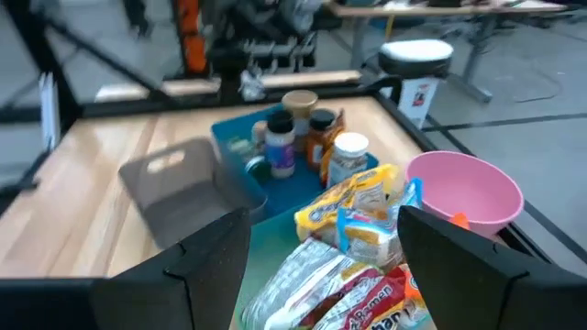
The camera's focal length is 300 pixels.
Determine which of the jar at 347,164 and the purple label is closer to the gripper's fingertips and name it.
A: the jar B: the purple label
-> A
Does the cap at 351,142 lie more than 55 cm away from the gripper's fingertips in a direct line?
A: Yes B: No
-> B
